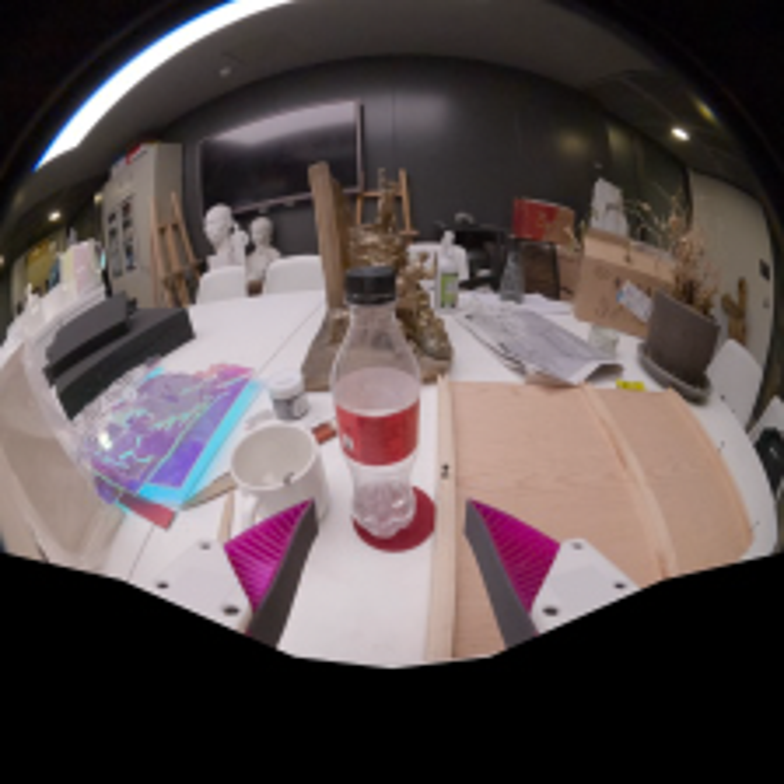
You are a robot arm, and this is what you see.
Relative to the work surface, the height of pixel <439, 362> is 0.032 meters.
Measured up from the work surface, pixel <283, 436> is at 0.075 meters.
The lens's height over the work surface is 0.277 meters.
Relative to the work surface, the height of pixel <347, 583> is 0.000 meters.
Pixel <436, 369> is 0.027 meters above the work surface.
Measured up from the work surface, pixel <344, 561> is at 0.000 meters.
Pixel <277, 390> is 0.055 meters above the work surface.
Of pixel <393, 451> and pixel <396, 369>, pixel <396, 369> is higher.
